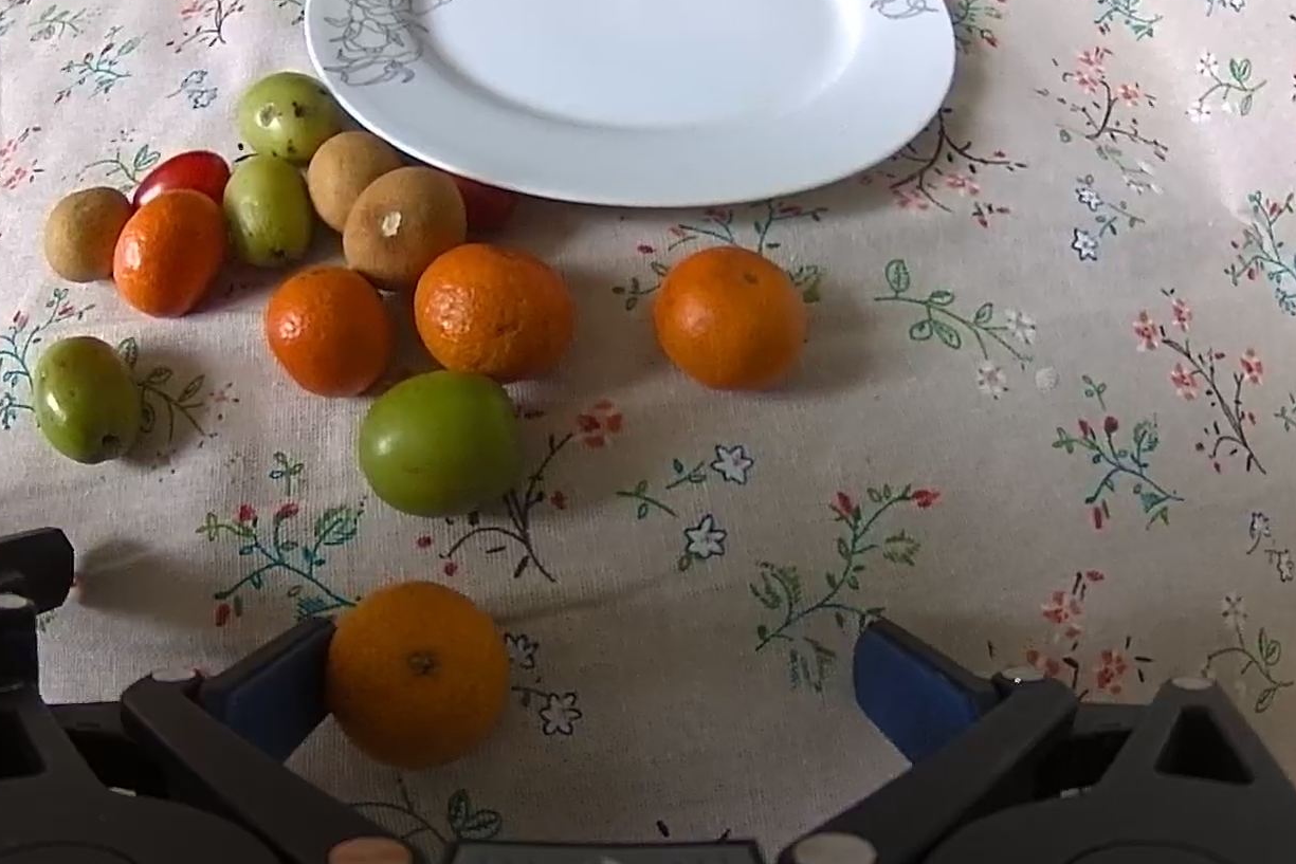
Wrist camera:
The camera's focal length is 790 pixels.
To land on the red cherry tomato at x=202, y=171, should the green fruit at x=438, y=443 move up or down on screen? up
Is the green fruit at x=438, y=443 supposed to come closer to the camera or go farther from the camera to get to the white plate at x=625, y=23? farther
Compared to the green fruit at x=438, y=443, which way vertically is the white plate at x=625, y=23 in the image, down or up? up
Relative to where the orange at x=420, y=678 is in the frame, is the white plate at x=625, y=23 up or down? up
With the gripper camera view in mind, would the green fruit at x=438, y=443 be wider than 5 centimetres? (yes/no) no
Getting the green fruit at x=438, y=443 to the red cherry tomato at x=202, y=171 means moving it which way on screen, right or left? left
